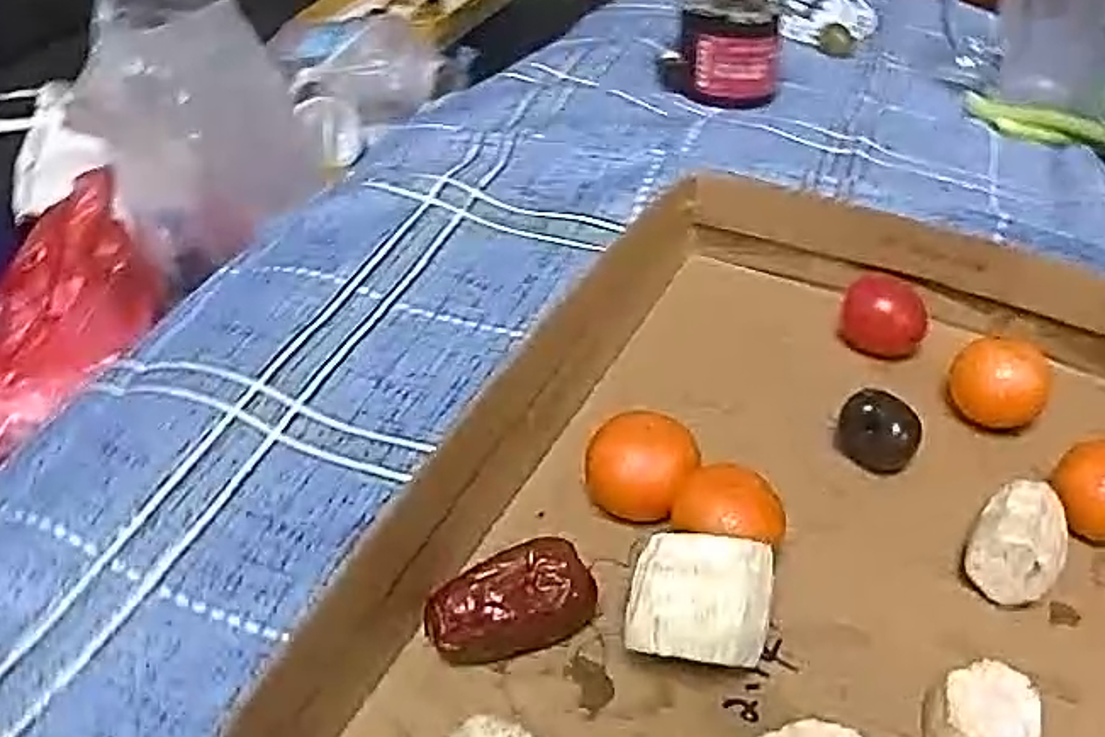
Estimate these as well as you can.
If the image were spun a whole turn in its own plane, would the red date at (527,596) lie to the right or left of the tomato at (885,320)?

left

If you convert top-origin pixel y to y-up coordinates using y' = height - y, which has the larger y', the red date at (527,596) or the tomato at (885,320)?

the tomato

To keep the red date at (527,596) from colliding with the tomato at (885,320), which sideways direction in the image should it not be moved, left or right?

right

